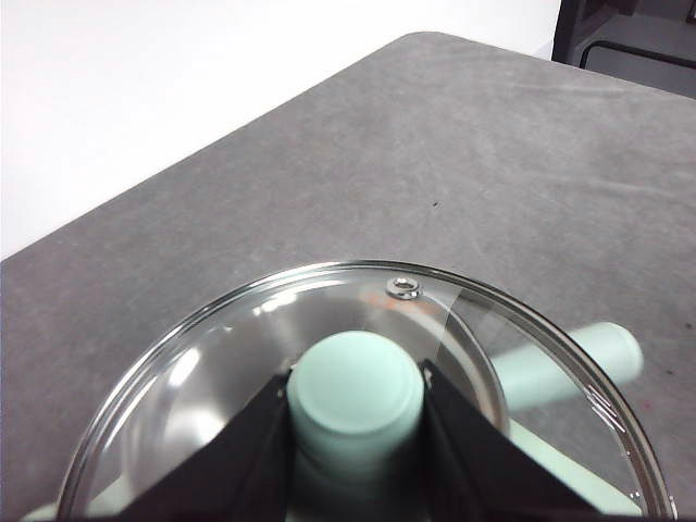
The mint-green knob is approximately 2.8 cm in width.
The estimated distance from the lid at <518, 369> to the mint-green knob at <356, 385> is 8.6 cm.
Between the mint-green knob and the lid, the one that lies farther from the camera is the lid.
